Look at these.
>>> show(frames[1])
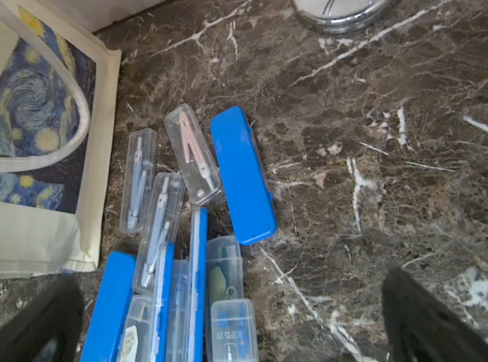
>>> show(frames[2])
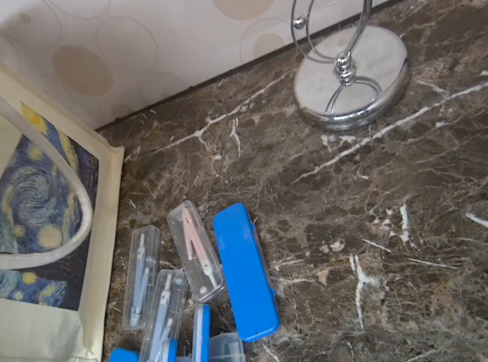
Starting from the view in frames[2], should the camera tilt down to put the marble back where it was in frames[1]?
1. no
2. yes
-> 2
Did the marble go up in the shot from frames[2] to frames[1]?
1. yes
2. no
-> 1
